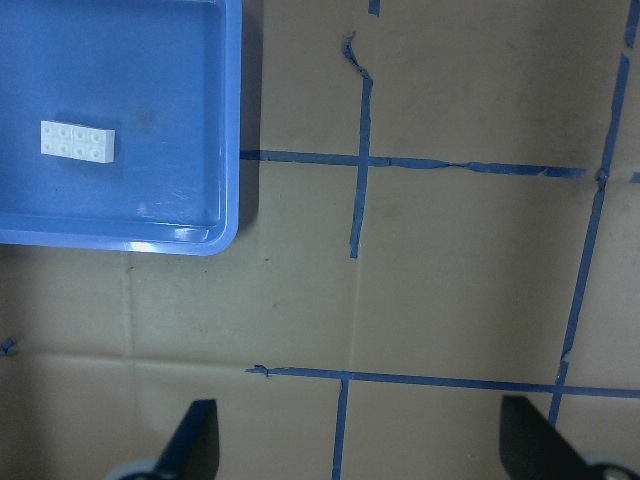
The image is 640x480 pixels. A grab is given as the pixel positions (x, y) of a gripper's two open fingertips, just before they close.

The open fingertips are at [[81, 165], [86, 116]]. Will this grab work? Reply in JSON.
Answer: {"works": true}

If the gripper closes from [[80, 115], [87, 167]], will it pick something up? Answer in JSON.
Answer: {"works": true}

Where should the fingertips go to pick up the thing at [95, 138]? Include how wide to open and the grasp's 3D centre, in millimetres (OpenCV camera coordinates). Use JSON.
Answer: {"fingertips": [[81, 167], [82, 113]], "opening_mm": 54, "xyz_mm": [-245, -96, 463]}

